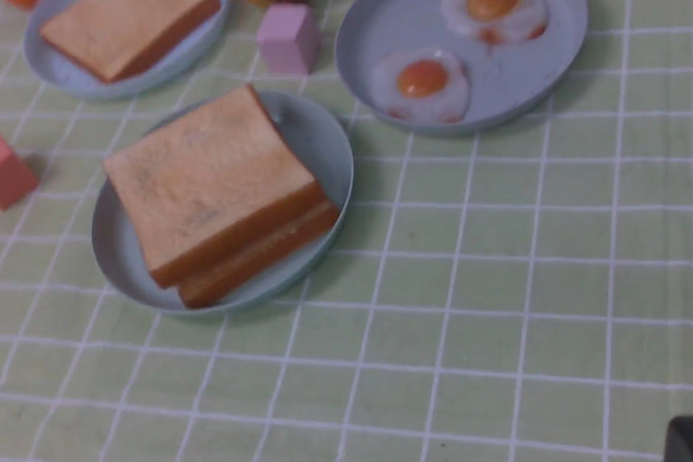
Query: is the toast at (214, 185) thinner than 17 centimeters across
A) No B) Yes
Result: B)
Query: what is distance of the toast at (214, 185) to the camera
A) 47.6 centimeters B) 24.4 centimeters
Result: A)
